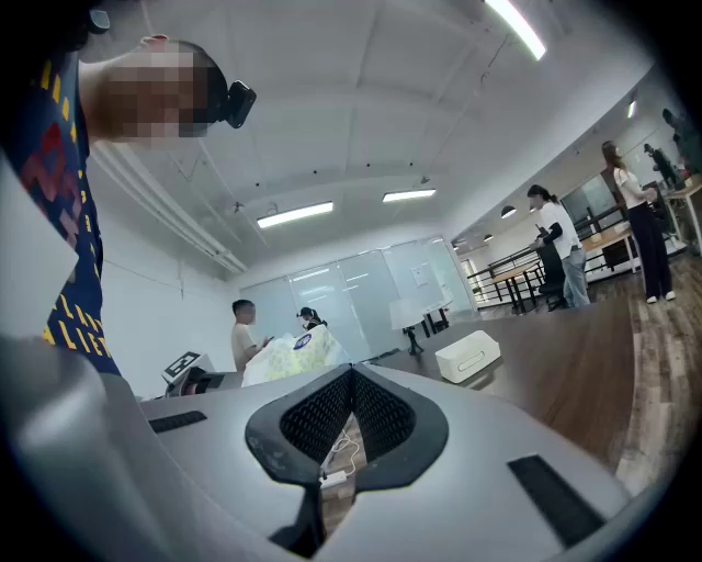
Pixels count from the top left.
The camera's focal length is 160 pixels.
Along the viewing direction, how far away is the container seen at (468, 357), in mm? 491
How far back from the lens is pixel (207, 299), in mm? 2230
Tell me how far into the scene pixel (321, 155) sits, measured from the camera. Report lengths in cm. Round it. 235
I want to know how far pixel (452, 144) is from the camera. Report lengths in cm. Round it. 256
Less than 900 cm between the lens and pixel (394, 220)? Yes.
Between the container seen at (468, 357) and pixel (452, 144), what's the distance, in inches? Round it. 164
